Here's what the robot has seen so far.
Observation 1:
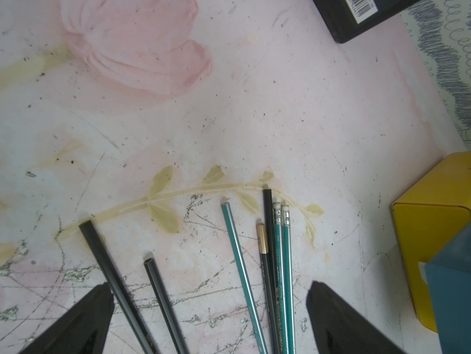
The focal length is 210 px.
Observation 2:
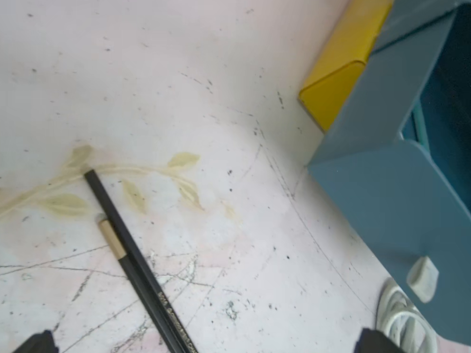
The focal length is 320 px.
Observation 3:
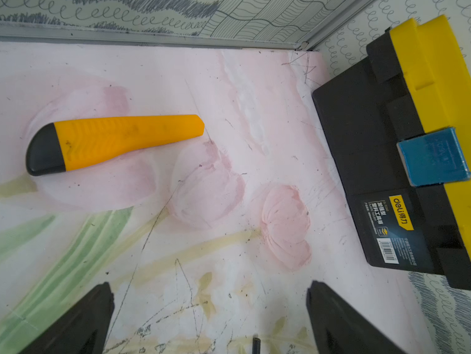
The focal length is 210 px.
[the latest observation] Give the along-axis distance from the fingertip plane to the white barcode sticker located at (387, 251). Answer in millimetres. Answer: ~204mm
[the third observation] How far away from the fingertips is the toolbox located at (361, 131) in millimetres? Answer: ~386mm
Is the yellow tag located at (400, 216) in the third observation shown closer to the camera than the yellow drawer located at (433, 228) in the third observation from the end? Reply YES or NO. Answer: NO
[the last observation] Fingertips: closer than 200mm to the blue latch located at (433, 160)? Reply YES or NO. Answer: NO
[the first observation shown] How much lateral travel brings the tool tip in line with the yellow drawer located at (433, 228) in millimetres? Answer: right by 272mm
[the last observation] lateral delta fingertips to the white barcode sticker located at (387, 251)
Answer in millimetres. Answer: right by 306mm
